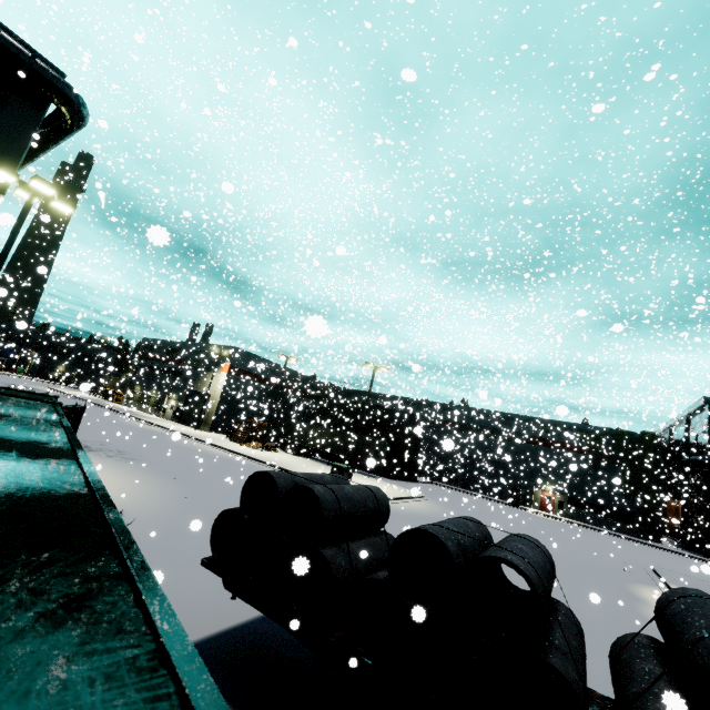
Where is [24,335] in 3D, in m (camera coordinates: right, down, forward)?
(-69.15, -4.07, 74.38)

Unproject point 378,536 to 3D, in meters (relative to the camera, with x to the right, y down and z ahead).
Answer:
(0.43, 3.29, 6.43)

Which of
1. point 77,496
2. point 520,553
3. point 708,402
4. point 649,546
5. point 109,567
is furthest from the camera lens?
point 708,402

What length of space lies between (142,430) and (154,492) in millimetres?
20784

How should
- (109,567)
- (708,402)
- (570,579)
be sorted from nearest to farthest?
(109,567)
(570,579)
(708,402)

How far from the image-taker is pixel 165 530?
10.7 m

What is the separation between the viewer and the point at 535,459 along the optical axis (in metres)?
43.6

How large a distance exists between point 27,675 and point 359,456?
123 feet

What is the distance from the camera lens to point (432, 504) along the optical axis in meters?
28.9

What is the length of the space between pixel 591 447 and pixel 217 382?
45.6 metres

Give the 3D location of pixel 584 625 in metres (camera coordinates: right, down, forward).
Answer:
(7.12, 8.39, 11.03)

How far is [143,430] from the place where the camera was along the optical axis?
32.2m

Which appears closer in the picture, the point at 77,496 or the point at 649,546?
the point at 77,496

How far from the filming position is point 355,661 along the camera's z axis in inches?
151

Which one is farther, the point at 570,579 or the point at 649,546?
the point at 649,546

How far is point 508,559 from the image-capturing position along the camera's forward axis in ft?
12.7

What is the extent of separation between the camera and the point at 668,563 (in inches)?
1072

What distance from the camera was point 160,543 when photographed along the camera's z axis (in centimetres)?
978

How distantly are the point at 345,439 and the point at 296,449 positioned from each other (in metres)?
5.58

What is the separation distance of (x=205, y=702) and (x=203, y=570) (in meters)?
10.1

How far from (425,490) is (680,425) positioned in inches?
1574

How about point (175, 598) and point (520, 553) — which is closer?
point (520, 553)

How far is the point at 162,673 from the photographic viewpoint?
599mm
